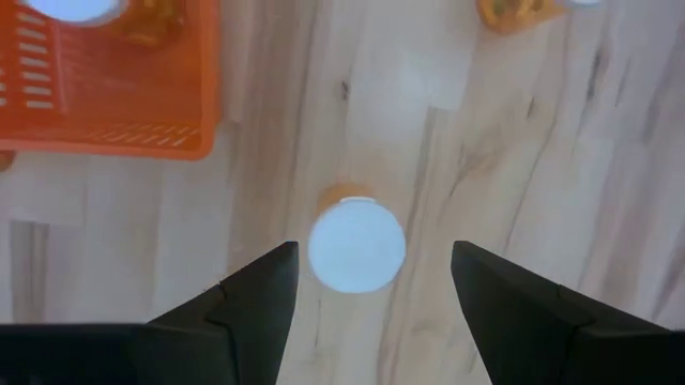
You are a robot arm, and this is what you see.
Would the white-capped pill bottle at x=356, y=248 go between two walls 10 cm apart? Yes
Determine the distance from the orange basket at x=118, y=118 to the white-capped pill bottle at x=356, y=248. Around 16.1 cm
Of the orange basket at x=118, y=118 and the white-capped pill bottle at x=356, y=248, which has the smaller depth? The white-capped pill bottle
